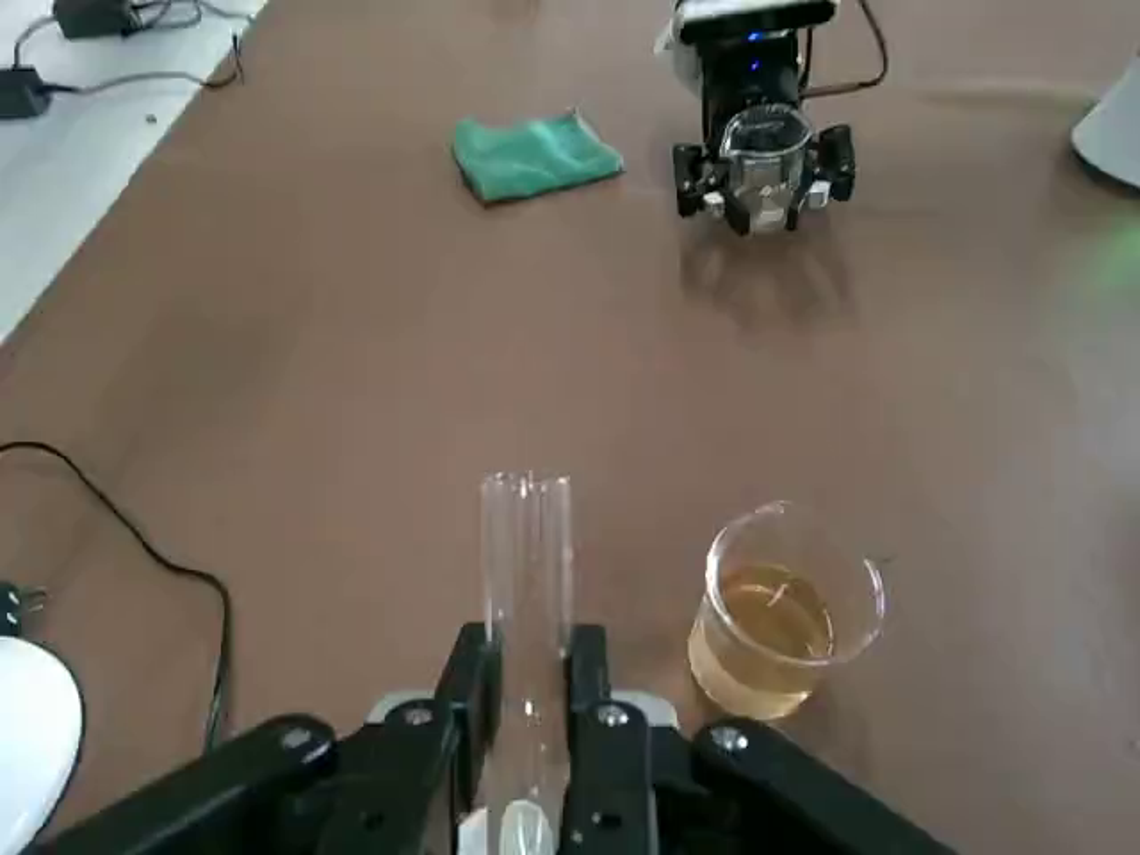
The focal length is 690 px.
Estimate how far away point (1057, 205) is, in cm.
64.3
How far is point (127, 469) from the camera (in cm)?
45.5
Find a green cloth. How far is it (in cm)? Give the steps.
Location: (528, 159)
Edge pixels: (459, 162), (615, 149)
Size in the image = √((615 − 459)² + (162 − 149)²) = 157 px
Actual size ≈ 15.4 cm
Depth = focal length × actual size / size in the image = 690 × 15.4 / 157 = 67.7 cm
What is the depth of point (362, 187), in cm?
65.0
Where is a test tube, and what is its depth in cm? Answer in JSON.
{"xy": [528, 551], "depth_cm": 13.3}
